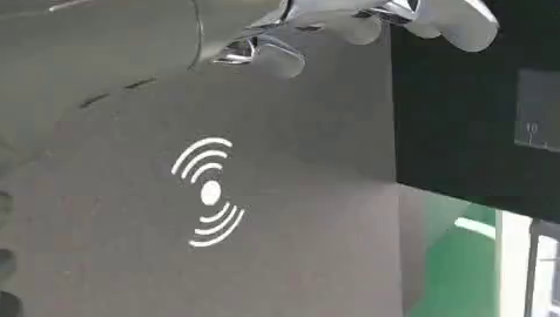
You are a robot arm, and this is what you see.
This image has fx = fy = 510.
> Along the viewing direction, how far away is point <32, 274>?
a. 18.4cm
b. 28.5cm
a. 18.4cm
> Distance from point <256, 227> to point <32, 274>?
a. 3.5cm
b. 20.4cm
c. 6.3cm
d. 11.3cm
d. 11.3cm
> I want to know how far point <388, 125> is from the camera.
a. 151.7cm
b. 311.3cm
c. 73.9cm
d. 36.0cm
d. 36.0cm
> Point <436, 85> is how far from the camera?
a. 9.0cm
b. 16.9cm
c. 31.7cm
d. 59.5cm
c. 31.7cm
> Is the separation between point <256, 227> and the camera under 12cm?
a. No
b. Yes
a. No
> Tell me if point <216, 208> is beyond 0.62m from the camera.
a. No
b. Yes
a. No
